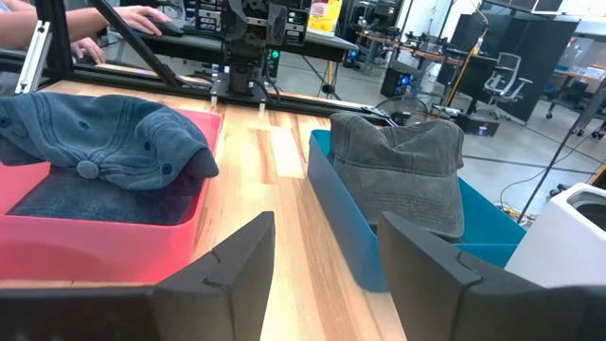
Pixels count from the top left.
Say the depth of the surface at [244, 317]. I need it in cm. 6.6 centimetres.
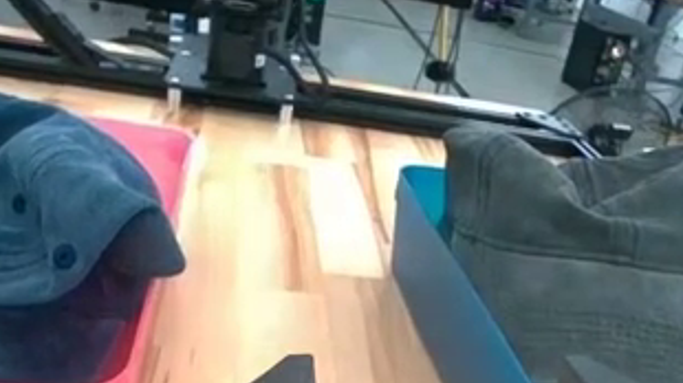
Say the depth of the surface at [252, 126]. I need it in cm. 68.0 centimetres.
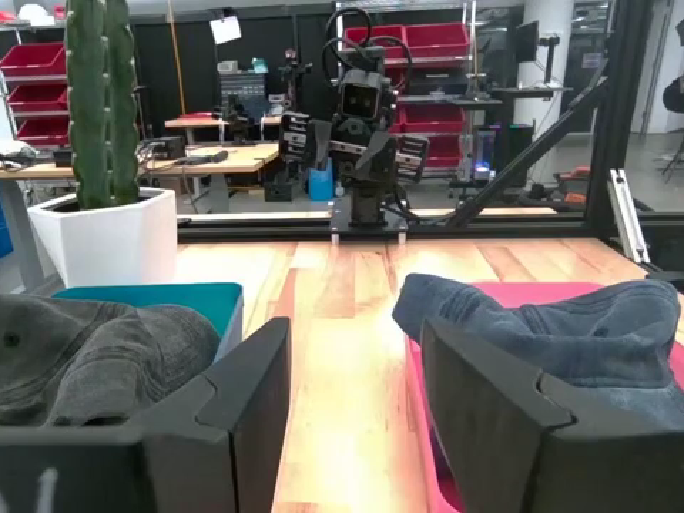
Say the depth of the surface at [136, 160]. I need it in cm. 48.5 centimetres.
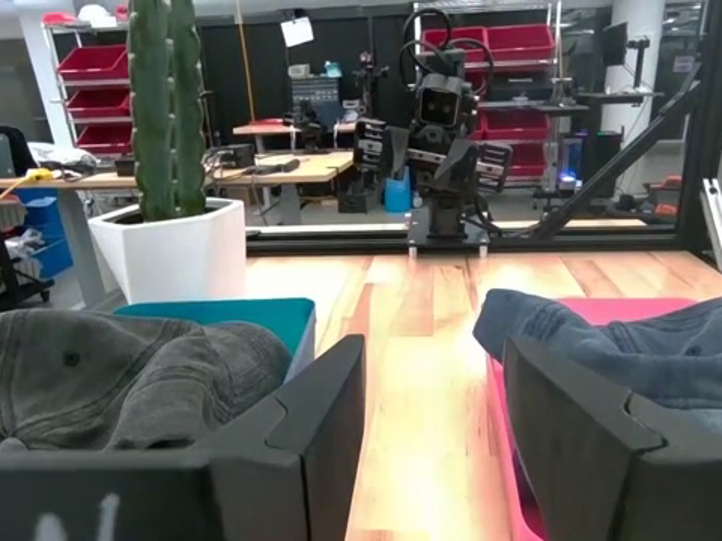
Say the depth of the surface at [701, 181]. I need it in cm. 66.1 centimetres.
